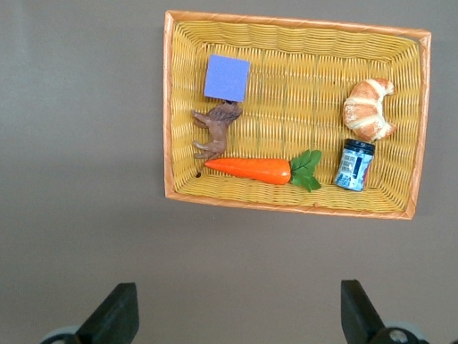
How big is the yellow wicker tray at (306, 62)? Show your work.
True size ≈ 39.4 cm
Edges: (163, 106), (426, 124)
Size in pixels = √((426 − 163)² + (124 − 106)²) = 264 px
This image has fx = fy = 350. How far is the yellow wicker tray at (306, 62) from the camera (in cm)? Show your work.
Distance from the camera = focal length × true size / size in pixels = 350 × 39.4 / 264 = 52.2 cm
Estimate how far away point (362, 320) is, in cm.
11.7
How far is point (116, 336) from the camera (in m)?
0.13
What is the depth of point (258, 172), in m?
0.56
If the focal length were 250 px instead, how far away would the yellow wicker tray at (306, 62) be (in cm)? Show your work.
Distance from the camera = focal length × true size / size in pixels = 250 × 39.4 / 264 = 37.3 cm
